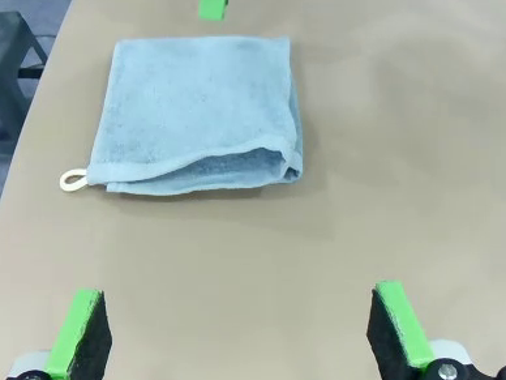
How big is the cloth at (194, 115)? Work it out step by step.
Actual size ~ 18.7 cm
Edge pixels: (101, 119), (298, 112)
Size in pixels = sqrt((298 - 101)**2 + (119 - 112)**2) = 197 px
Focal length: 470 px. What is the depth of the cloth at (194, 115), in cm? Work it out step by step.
Depth = focal length * actual size / size in pixels = 470 * 18.7 / 197 = 44.6 cm
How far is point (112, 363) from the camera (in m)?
0.315
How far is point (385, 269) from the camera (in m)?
0.355
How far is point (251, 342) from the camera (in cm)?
32.5
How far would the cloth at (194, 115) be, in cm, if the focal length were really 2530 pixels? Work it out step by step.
Depth = focal length * actual size / size in pixels = 2530 * 18.7 / 197 = 240.2 cm
